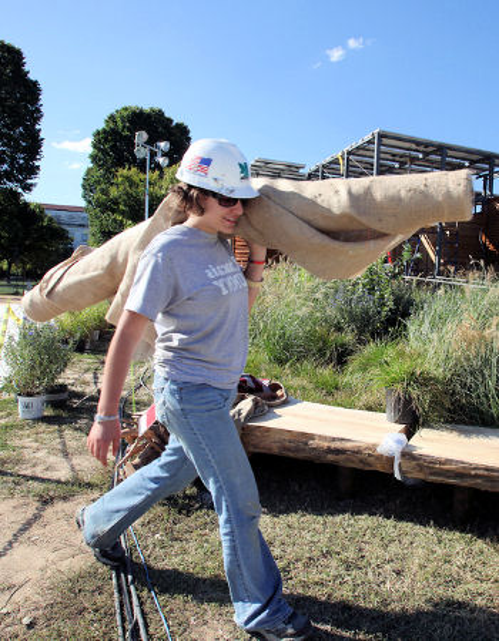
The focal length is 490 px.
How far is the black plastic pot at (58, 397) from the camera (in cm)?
525.0
